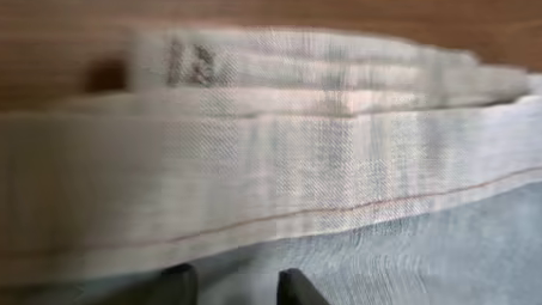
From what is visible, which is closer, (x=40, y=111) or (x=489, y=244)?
(x=40, y=111)

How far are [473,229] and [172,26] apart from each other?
16.8 centimetres

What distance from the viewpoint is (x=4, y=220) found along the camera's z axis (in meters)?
0.11

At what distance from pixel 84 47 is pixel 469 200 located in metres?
0.18

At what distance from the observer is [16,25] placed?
108 millimetres

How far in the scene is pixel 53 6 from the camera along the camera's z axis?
0.11 metres

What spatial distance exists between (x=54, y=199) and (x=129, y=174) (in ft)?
0.07

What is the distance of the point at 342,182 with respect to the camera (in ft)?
0.50

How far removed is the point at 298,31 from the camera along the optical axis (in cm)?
14.9

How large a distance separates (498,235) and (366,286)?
0.09 metres

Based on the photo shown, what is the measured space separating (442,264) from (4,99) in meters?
0.19

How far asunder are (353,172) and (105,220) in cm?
9.3

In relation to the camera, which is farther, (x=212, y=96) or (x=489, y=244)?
(x=489, y=244)

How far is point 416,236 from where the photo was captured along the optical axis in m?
0.18

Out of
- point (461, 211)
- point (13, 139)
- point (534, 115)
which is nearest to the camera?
point (13, 139)

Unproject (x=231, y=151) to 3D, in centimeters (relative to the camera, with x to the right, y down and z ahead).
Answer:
(-1.4, 0.0, 13.3)

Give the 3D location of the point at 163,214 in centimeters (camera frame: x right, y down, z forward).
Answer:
(-3.5, 2.0, 12.4)

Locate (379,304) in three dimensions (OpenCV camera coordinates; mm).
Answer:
(45, 64, 168)

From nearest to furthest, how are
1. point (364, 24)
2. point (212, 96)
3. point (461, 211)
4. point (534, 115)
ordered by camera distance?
point (212, 96)
point (364, 24)
point (461, 211)
point (534, 115)

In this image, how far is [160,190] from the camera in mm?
123

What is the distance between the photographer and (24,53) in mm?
109

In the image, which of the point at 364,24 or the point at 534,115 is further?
the point at 534,115

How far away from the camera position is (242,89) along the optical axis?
0.13 meters
